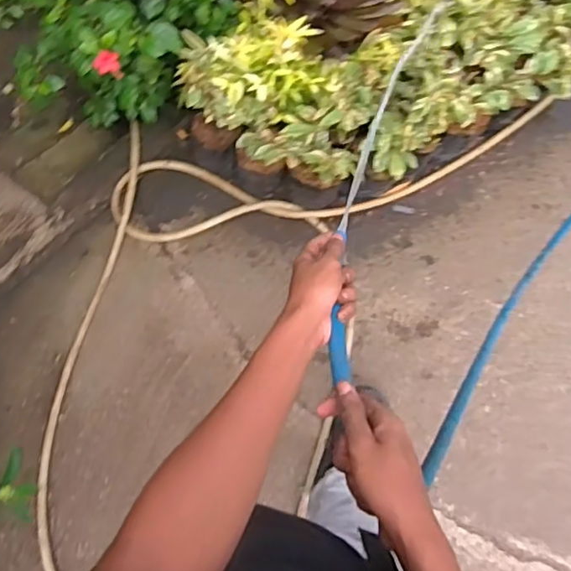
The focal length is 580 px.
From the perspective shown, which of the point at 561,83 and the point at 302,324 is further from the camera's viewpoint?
the point at 561,83

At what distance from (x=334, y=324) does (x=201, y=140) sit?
1.08m

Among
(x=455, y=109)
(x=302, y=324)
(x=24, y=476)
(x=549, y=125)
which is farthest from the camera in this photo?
(x=549, y=125)

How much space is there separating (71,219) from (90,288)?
221mm

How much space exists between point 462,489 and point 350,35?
116.7 centimetres

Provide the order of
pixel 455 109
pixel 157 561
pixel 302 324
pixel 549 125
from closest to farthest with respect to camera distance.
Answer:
1. pixel 157 561
2. pixel 302 324
3. pixel 455 109
4. pixel 549 125

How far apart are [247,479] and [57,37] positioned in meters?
1.34

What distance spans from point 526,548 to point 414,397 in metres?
0.37

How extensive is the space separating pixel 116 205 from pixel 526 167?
1.23 m

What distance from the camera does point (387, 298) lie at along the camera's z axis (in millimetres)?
1648

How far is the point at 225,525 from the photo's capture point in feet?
1.52

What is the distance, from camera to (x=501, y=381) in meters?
1.61

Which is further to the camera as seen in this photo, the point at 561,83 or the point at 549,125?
the point at 549,125

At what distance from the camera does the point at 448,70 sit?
1.62 m

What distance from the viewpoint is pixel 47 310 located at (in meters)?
1.53

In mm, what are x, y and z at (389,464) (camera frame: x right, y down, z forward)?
(77, 136, 516)

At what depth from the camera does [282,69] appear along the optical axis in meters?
1.49

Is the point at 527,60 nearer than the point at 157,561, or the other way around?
the point at 157,561

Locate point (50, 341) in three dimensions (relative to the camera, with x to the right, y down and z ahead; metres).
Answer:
(-0.631, 0.146, 1.512)

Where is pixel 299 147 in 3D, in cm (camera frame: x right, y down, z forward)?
(3.3, -36.8, 150.3)

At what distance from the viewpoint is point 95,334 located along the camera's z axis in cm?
152.8

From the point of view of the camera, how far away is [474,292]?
170.0 cm

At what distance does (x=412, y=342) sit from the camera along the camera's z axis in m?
1.61
